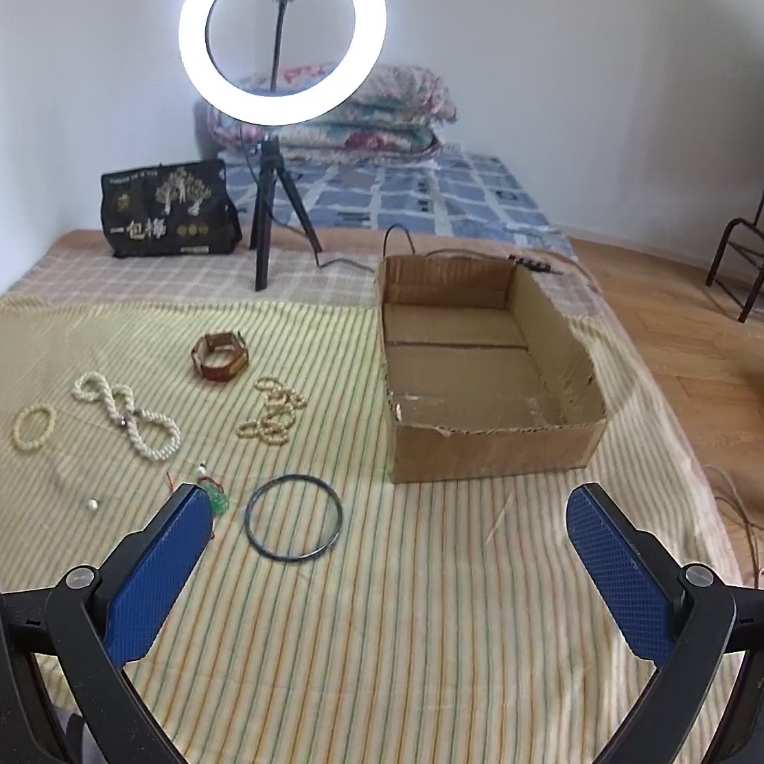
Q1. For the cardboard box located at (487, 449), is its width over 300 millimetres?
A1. No.

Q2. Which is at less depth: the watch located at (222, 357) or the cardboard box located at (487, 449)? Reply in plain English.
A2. Should be the cardboard box.

